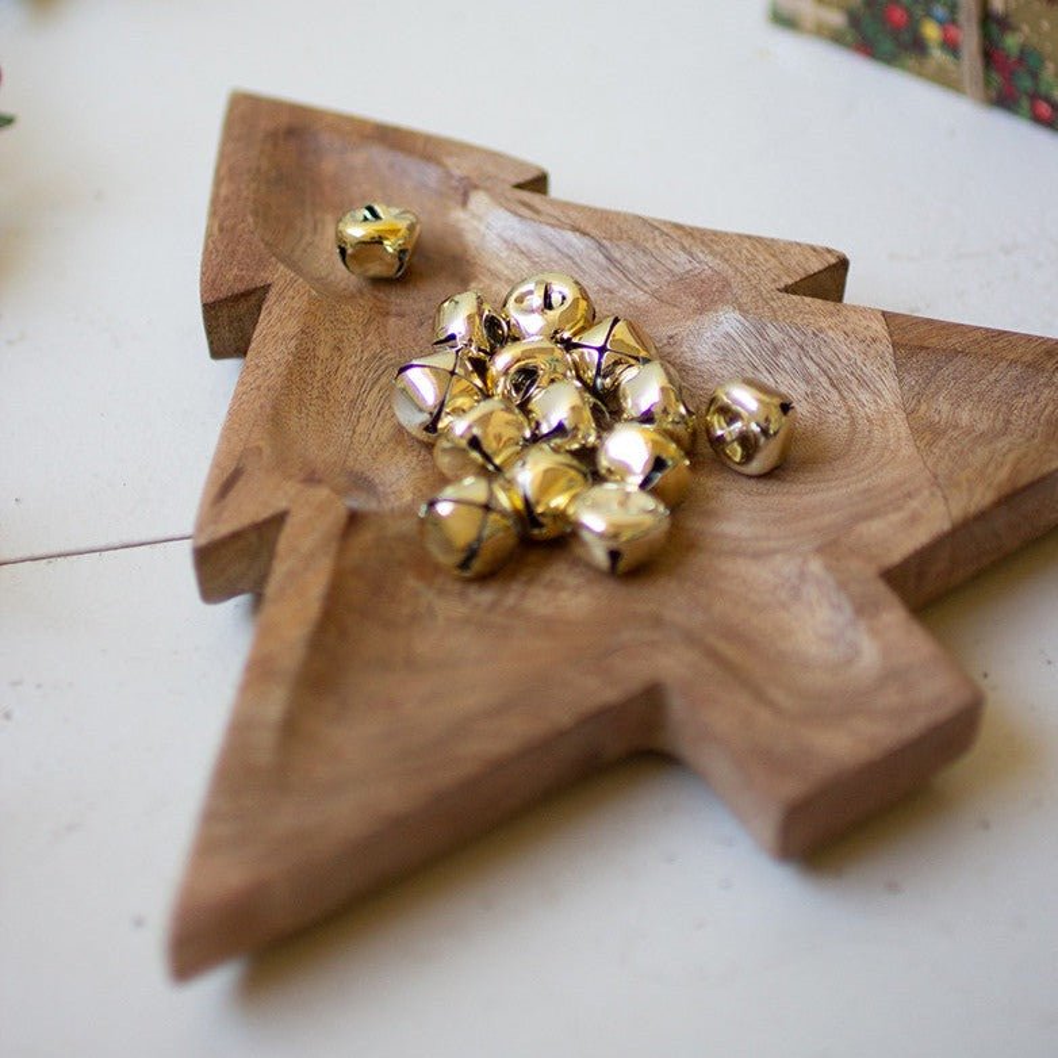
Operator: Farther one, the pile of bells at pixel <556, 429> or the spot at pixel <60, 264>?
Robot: The spot at pixel <60, 264>.
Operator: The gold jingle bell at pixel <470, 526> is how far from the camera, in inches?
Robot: Approx. 21.4 in.
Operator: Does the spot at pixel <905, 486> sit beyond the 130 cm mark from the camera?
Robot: Nope.
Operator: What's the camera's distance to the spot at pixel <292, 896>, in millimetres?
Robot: Approx. 495 mm.
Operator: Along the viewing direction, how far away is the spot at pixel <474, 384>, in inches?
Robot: Approx. 23.3 in.
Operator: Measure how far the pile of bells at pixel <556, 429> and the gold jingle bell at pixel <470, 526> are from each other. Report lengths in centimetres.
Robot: Approx. 4.8 cm.
